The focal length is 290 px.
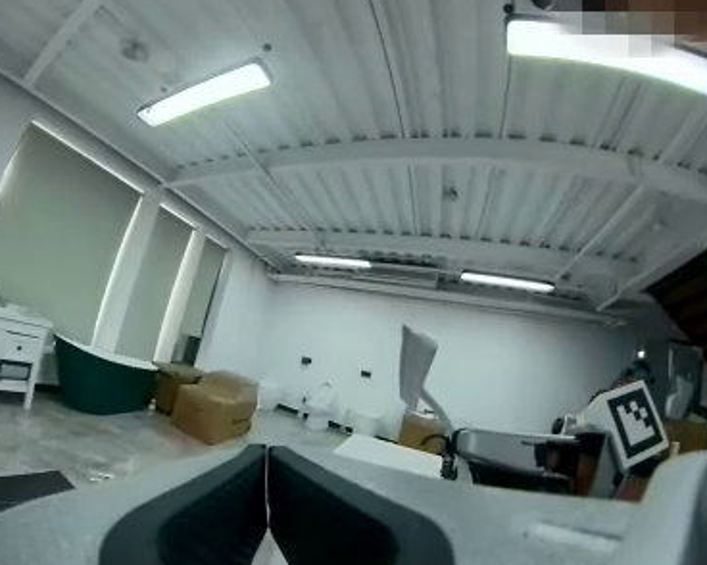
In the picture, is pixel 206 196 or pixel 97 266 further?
pixel 206 196

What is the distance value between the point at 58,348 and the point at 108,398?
0.699 m

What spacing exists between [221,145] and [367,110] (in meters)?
1.507

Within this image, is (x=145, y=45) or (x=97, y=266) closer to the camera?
(x=145, y=45)

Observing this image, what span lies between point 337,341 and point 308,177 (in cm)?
295.1

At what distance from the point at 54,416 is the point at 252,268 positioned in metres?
4.026

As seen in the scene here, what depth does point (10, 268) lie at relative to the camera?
1.490m

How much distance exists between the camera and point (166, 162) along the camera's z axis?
9.532 feet

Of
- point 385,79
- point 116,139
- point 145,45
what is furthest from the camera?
point 116,139

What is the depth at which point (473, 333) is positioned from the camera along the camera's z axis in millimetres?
4620

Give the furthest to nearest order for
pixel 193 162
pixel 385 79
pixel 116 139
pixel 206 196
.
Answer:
pixel 206 196
pixel 193 162
pixel 116 139
pixel 385 79

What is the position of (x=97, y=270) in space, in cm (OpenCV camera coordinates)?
(-283.6, -19.9, 244.7)

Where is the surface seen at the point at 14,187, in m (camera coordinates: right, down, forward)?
(-2.977, -1.001, 1.453)

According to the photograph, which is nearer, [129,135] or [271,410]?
[129,135]

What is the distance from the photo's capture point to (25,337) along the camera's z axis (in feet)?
4.409

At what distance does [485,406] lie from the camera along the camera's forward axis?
14.022ft

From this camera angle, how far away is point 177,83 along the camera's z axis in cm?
181.8

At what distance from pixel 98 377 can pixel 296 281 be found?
3.847m

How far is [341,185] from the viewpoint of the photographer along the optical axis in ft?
10.284

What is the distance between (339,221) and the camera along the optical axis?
155.55 inches

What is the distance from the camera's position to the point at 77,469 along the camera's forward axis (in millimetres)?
1061

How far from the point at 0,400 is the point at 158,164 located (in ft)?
9.919

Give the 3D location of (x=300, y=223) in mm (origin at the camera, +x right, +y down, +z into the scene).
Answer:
(-749, -872, 4215)
